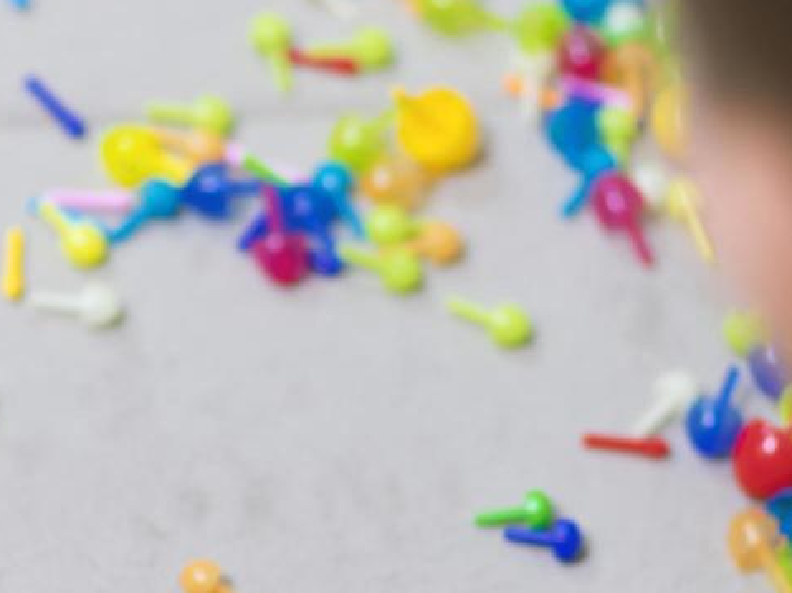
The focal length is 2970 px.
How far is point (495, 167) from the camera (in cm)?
85.4
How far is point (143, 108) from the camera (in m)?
0.853
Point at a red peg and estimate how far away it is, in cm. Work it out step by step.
Position in the image: (620, 208)
Endpoints: (601, 172), (650, 265)
Size in the image = √((650 - 601)² + (265 - 172)²) = 105 px
True size ≈ 3.0 cm
Distance from the camera = focal length · true size / size in the image = 2970 · 3.0 / 105 = 84.9 cm
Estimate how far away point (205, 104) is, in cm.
84.7
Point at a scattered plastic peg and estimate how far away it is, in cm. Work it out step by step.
Position in the image: (83, 304)
Endpoints: (28, 299), (124, 309)
Size in the image = √((124 - 28)² + (309 - 299)²) = 97 px
True size ≈ 2.6 cm
Distance from the camera = focal length · true size / size in the image = 2970 · 2.6 / 97 = 79.6 cm
